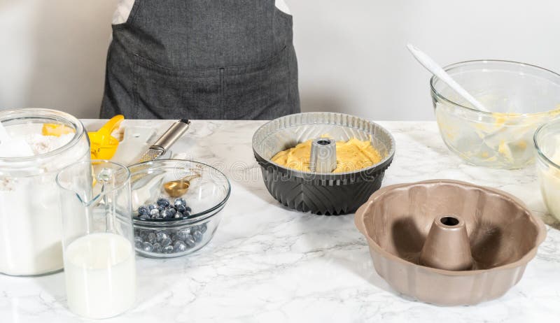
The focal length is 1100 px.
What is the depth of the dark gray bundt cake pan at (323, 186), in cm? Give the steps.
Opposite edges: (252, 151), (395, 151)
Real size across the view: about 26.5 cm
Size in the image = 395 - 252 = 143 px
Depth = focal length * real size / size in the image = 1100 * 26.5 / 143 = 203.8 cm
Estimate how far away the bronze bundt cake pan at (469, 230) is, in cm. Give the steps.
Opposite edges: (358, 230), (546, 231)
Real size across the view: about 33.2 cm
Size in the image = sqrt((546 - 358)^2 + (231 - 230)^2) = 188 px
Depth = focal length * real size / size in the image = 1100 * 33.2 / 188 = 194.3 cm
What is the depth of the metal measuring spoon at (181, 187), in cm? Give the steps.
Opposite edges: (163, 187), (200, 176)
Real size across the view: about 7.1 cm
Size in the image = sqrt((200 - 163)^2 + (187 - 176)^2) = 39 px
Depth = focal length * real size / size in the image = 1100 * 7.1 / 39 = 200.3 cm
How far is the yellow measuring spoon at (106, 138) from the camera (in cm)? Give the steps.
Opposite edges: (109, 119), (109, 159)
Real size across the view: about 8.0 cm
Size in the image = 159 - 119 = 40 px
Depth = focal length * real size / size in the image = 1100 * 8.0 / 40 = 220.0 cm
